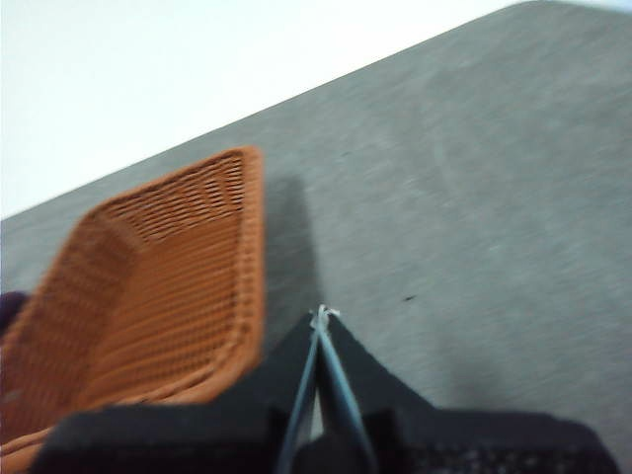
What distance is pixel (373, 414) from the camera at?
Around 68 millimetres
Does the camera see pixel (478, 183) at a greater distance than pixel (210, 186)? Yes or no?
No
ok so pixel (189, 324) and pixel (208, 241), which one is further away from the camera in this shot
Pixel (208, 241)
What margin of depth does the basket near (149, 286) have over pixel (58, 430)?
Around 332 millimetres
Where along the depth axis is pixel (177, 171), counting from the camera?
Around 422 millimetres
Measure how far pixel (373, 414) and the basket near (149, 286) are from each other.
Around 355 millimetres
